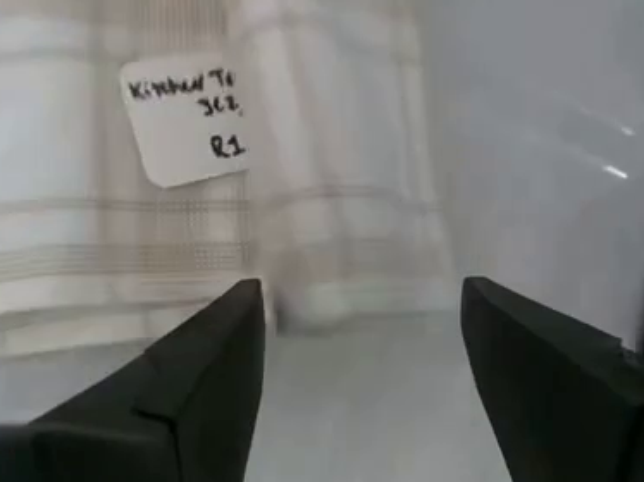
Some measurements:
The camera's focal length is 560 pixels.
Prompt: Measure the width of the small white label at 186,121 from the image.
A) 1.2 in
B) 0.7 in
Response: A)

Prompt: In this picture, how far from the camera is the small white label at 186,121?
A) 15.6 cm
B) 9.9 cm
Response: A)

